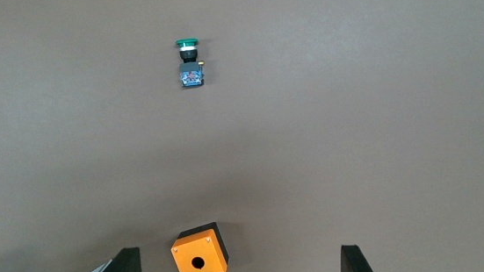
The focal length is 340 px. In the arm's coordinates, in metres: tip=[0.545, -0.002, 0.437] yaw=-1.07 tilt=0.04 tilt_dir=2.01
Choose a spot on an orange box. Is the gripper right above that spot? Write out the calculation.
Orange box: pixel (200, 254)
Where the gripper would land: (266, 133)
Error right in the image ≈ -0.110 m
Error up in the image ≈ -0.195 m
Image right, in the arm's axes = (cos(yaw), sin(yaw)) = (cos(-1.07), sin(-1.07)) = (0.480, -0.877)
Image up, in the arm's axes = (-sin(yaw), cos(yaw)) = (0.877, 0.480)
Move = error right × image right + error up × image up = -0.110 × (0.480, -0.877) + (-0.195) × (0.877, 0.480) = (-0.224, 0.003) m
New position = tip + move = (0.545, -0.002) + (-0.224, 0.003) = (0.321, 0.001) m
Length of the move = √((-0.224)² + 0.003²) = 0.224 m
Lined up (within 0.02 m)? 0.224 ≥ 0.02, so no
